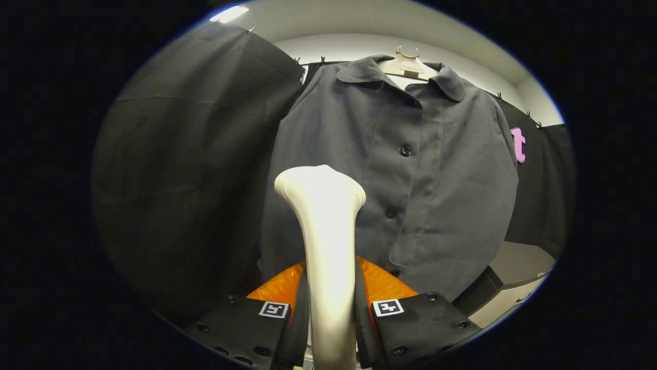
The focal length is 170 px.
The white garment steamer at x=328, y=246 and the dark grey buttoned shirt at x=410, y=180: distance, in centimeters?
Somewhere around 16.1 cm.
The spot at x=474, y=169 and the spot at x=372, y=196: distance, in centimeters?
Somewhere around 17.4 cm.
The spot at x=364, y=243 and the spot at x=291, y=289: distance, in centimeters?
Somewhere around 16.3 cm.
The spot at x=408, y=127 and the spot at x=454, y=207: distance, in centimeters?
Somewhere around 15.2 cm.
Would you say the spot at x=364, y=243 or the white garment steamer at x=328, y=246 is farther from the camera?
The farther one is the spot at x=364, y=243.
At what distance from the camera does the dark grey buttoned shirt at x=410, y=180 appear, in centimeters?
It's about 21.3 cm away.
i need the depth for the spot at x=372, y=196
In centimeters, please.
Close to 23.3 cm.
